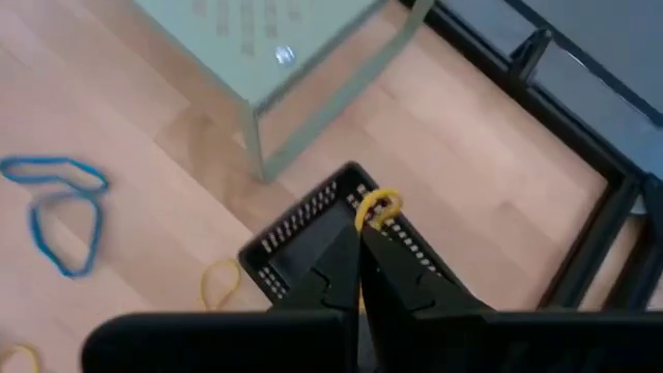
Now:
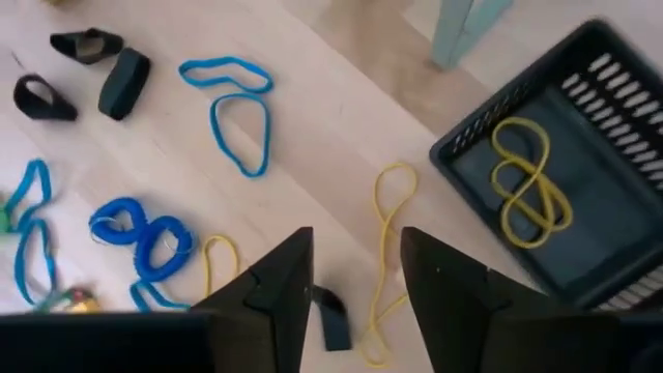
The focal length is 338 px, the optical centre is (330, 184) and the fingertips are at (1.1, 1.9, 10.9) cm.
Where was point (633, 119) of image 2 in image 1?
[386, 228]
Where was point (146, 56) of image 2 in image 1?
out of view
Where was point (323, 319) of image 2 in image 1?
out of view
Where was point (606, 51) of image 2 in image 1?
[361, 182]
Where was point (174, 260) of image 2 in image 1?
out of view
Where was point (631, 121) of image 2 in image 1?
[388, 231]
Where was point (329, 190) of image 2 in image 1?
[158, 286]
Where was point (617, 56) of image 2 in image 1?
[367, 186]
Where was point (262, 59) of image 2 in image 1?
[100, 162]
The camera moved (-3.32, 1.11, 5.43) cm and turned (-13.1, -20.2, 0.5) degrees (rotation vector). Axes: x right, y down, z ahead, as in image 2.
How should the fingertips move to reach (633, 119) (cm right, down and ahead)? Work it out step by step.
Match in image 1: (386, 228)
Lens distortion: small
Without the rotation = (386, 228) rotated by (13.1, 20.2, -0.5) degrees = (522, 149)
Shift in x = 522 − 633 = -111 px
Pixels from centre = 522 − 330 = 192 px
Depth = (focal length × move right − pixels from centre × move ahead) ÷ shift = (338 × (-3.32) − 192 × 5.43) ÷ (-111) = (-1122.16 − 1042.56) ÷ (-111) = -2164.72 ÷ (-111) = 19.5 cm
Right of the camera ≈ 17.7 cm
Down from the camera ≈ -3.8 cm
Offset = (right, down, depth) − fingertips = (17.7, -3.8, 19.5) − (1.1, 1.9, 10.9) = (16.6, -5.7, 8.6) cm
Between the fingers? no
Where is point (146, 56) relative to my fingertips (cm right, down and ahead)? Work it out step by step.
Match in image 1: out of view, so can't triangulate
Estimated depth ≈ 27.4 cm
Right of the camera = (x − centre x) × depth ÷ focal length = (146 − 330) × 27.4 ÷ 338 = -14.9 cm
Down from the camera = (y − centre y) × depth ÷ focal length = (56 − 184) × 27.4 ÷ 338 = -10.4 cm
Offset = (right, down, depth) − fingertips = (-14.9, -10.4, 27.4) − (1.1, 1.9, 10.9) = (-16.0, -12.3, 16.5) cm
Between the fingers? no
